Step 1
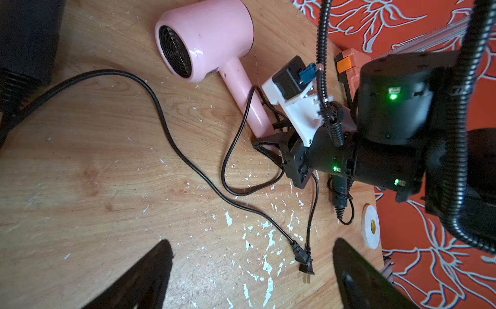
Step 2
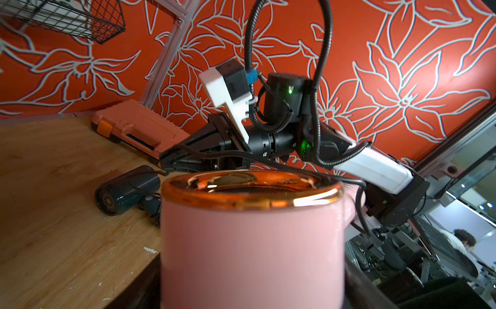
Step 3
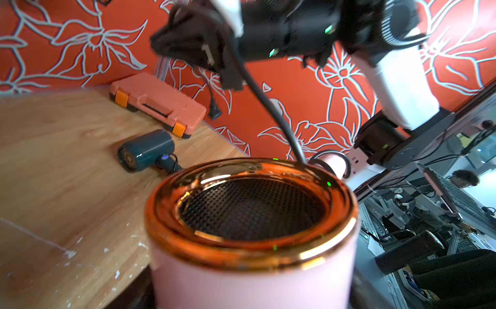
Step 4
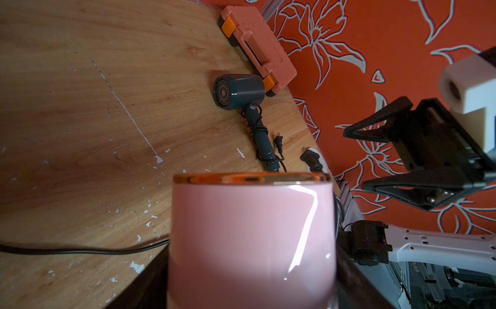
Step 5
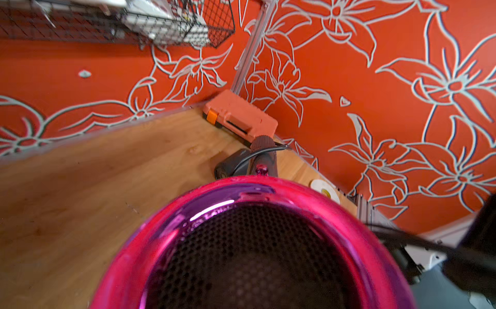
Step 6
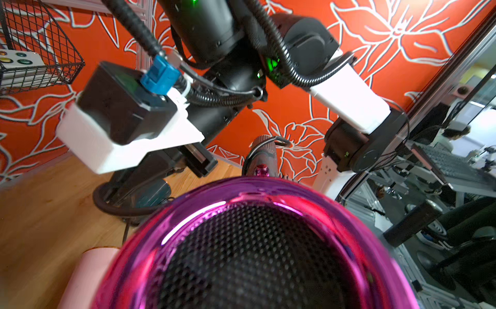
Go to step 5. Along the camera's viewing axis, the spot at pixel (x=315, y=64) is 66.1 centimeters out.
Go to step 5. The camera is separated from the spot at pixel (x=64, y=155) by 40.6 centimeters.
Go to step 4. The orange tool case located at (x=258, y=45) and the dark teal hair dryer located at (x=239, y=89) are 23.1 centimeters apart.
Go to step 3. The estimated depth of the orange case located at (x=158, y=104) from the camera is 57.8 centimeters.
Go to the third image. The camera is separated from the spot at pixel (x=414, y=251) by 65.3 centimeters.
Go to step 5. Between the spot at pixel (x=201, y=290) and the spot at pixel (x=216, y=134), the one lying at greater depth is the spot at pixel (x=216, y=134).
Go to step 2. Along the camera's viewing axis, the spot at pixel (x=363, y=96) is 62.4 centimeters out.
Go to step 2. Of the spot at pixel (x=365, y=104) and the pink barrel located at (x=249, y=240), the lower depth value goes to the pink barrel located at (x=249, y=240).
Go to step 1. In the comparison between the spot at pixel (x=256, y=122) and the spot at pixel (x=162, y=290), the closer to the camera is the spot at pixel (x=162, y=290).
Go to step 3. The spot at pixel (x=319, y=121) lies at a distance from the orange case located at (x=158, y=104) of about 59.7 centimeters.
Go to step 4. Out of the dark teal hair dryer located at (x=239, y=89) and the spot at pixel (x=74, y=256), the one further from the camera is the dark teal hair dryer located at (x=239, y=89).
